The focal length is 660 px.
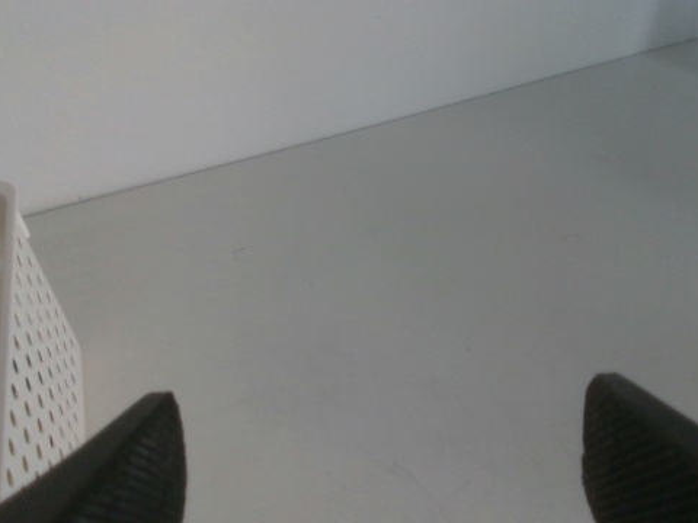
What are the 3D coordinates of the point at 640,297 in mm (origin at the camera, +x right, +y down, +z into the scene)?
(216, 26, 484)

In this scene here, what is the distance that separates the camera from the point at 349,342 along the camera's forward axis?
482mm

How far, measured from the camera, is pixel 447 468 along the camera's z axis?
0.406m

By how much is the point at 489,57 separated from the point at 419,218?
0.208 m

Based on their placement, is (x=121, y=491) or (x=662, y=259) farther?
(x=662, y=259)

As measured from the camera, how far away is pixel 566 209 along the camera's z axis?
55.6cm

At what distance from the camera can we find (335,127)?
2.155 feet

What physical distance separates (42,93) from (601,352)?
1.554ft

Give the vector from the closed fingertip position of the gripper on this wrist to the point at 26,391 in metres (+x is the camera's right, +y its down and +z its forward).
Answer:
(-0.171, 0.035, 0.223)

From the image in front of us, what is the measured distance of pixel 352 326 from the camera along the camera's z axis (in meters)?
0.491

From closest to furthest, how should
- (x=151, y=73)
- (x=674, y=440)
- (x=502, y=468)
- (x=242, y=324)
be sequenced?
(x=674, y=440)
(x=502, y=468)
(x=242, y=324)
(x=151, y=73)

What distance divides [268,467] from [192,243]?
227 mm

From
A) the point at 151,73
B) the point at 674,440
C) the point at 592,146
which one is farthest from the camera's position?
the point at 592,146

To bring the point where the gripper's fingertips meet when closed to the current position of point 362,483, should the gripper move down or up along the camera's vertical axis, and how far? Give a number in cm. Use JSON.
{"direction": "down", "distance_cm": 10.5}

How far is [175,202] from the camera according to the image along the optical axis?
614 millimetres

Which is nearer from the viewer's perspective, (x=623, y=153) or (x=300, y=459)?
(x=300, y=459)

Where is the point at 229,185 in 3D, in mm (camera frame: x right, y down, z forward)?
(-113, -72, 623)

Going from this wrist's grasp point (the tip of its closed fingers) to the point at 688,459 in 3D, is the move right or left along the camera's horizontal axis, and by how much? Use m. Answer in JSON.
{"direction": "right", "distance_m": 0.037}

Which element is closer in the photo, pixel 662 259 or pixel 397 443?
pixel 397 443

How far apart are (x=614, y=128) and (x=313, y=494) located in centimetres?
44.5

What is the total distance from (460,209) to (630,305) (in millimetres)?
162

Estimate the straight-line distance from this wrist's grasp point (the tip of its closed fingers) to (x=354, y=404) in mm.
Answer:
332

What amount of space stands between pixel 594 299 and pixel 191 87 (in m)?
0.378

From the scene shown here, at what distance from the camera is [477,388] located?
0.444 metres

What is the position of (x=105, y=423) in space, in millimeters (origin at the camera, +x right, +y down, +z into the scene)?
(-165, 110, 453)

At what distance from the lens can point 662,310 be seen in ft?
1.552

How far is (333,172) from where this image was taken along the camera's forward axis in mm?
622
